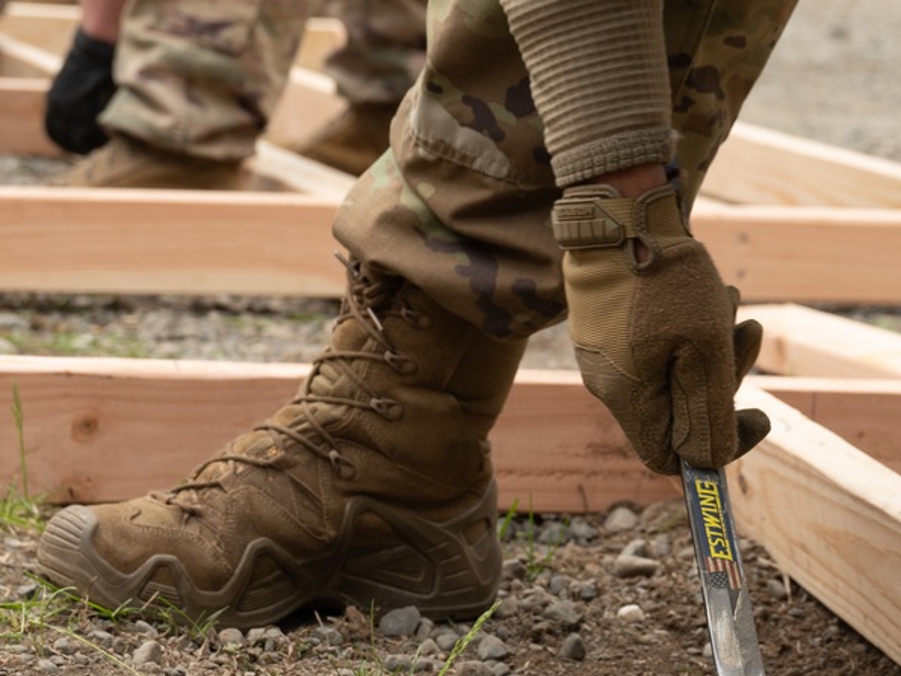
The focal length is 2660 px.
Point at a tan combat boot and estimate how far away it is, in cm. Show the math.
Pixel: (324, 486)
Edge pixels: (92, 599), (523, 350)
Size in the image = sqrt((523 - 92)^2 + (599 - 350)^2) = 498 px
Real size ≈ 32.4 cm
Depth = focal length * real size / size in the image = 2660 * 32.4 / 498 = 173.1 cm
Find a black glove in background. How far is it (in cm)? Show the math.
Pixel: (80, 96)
Edge pixels: (68, 151), (92, 38)
Size in the image = sqrt((92 - 68)^2 + (151 - 38)^2) = 116 px
Real size ≈ 13.5 cm
Depth = focal length * real size / size in the image = 2660 * 13.5 / 116 = 309.6 cm
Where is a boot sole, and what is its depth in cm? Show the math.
Pixel: (292, 578)
Edge pixels: (43, 573), (501, 564)
Size in the image = sqrt((501 - 43)^2 + (573 - 564)^2) = 458 px
Real size ≈ 30.1 cm
Depth = focal length * real size / size in the image = 2660 * 30.1 / 458 = 174.8 cm
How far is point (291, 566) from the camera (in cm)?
174.0
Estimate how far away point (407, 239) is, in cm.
164.8
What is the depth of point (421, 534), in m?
1.752
